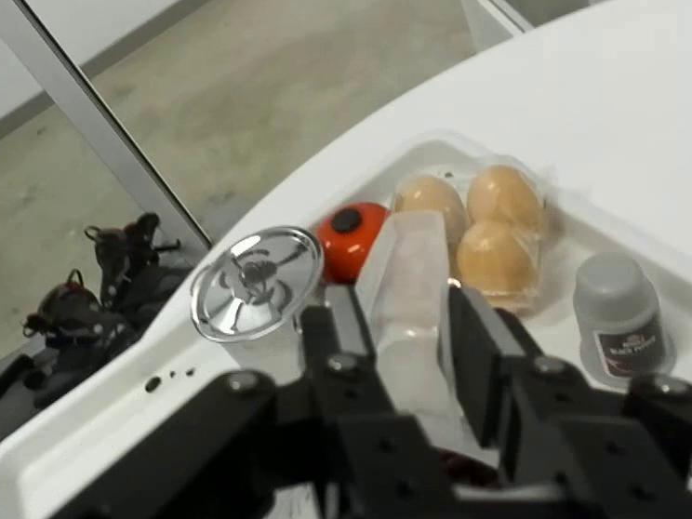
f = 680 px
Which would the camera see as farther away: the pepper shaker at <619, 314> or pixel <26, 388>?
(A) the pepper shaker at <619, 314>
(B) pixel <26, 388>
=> (B) pixel <26, 388>
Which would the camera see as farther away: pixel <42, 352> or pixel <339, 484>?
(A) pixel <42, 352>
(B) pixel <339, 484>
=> (A) pixel <42, 352>
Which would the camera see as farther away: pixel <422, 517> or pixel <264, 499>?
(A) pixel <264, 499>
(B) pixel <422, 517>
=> (A) pixel <264, 499>
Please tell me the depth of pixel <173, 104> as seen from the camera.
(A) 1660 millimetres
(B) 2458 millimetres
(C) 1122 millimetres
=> (B) 2458 millimetres
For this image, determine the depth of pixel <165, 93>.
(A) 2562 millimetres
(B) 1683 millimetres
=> (A) 2562 millimetres
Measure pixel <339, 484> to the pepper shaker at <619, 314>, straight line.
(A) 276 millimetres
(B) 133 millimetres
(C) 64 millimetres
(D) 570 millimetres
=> (A) 276 millimetres
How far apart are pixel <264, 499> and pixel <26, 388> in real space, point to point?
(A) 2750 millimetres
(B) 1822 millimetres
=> (B) 1822 millimetres
